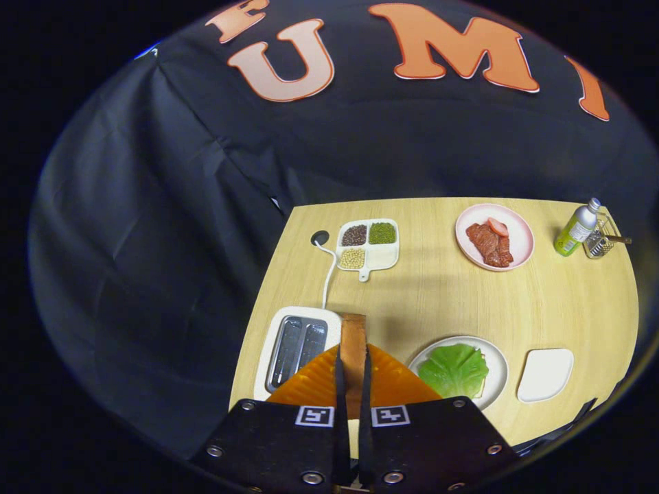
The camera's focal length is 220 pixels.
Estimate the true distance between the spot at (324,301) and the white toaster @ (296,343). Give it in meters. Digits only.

0.196

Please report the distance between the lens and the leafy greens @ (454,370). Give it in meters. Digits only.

0.288

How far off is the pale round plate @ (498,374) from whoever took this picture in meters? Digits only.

0.256

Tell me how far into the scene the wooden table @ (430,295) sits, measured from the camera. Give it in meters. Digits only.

0.428

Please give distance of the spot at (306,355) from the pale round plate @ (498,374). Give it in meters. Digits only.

0.348

